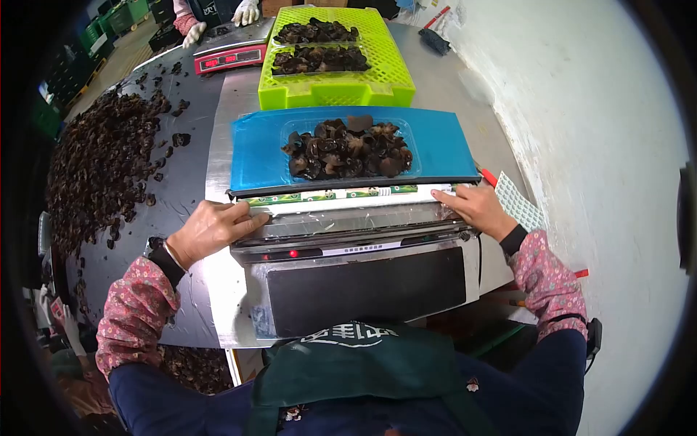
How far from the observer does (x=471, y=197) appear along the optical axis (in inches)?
13.72

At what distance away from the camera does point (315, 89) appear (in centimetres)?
42.5

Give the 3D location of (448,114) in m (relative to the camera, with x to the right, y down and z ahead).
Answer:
(0.217, -0.242, 0.449)

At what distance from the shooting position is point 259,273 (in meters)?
0.376

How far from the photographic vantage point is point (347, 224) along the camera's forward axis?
0.355 metres

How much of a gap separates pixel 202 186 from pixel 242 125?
244 millimetres

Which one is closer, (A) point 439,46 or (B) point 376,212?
(B) point 376,212

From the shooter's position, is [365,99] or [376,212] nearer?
[376,212]

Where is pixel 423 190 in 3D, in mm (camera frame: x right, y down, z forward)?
(124, -50, 390)

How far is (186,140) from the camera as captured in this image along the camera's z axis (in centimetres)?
51.9

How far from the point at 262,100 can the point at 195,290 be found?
47.6cm

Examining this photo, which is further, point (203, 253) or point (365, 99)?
point (365, 99)

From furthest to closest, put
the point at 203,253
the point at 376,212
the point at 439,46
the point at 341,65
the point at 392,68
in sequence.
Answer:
the point at 439,46 → the point at 392,68 → the point at 341,65 → the point at 376,212 → the point at 203,253

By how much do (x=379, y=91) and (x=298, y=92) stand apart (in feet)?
0.579

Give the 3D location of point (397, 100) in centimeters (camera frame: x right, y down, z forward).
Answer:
(10.1, -27.9, 46.8)

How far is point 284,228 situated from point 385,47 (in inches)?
21.74

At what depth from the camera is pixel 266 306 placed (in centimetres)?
36.7

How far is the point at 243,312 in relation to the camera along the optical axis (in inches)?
17.24

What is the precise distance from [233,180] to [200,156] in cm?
30.4

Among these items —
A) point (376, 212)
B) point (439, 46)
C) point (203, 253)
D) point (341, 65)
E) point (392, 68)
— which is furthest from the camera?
point (439, 46)

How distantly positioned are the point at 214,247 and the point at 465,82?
1.012 m

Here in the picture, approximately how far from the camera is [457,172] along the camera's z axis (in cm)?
40.3

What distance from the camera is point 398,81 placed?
45.3cm
